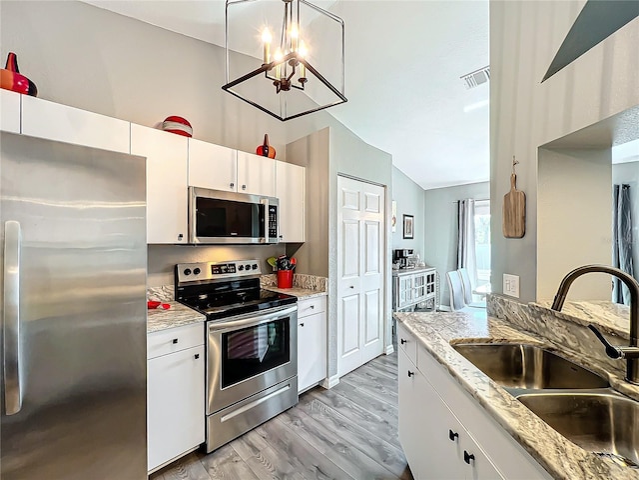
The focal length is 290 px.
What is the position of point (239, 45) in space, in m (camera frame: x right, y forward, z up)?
(-0.78, 2.83, 1.87)

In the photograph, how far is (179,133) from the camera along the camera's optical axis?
221 centimetres

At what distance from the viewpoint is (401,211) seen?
5.60 m

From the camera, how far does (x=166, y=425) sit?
1.80m

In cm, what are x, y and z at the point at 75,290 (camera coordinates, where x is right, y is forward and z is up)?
(-110, 132, -23)

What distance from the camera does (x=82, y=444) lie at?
4.55 ft

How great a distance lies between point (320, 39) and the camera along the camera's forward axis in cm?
269

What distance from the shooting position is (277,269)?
3053 mm

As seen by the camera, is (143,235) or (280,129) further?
(280,129)

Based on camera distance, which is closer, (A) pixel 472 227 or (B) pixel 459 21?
(B) pixel 459 21

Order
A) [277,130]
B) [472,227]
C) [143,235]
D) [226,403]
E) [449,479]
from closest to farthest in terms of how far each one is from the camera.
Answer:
1. [449,479]
2. [143,235]
3. [226,403]
4. [277,130]
5. [472,227]

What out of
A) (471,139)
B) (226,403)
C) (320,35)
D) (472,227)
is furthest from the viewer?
(472,227)

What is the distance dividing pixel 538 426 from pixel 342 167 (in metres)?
2.59

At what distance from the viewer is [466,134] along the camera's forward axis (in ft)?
12.8

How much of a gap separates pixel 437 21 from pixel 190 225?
2.51m

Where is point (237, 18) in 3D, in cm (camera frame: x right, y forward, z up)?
(-68, 243, 183)

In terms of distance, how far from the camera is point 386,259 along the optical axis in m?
3.69

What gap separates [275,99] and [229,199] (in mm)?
1529

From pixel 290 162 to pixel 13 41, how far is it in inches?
85.1

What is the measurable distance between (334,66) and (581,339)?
9.44ft

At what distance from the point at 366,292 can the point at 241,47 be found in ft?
9.39

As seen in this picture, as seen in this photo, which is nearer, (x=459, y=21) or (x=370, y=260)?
(x=459, y=21)

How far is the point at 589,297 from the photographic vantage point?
1596 millimetres
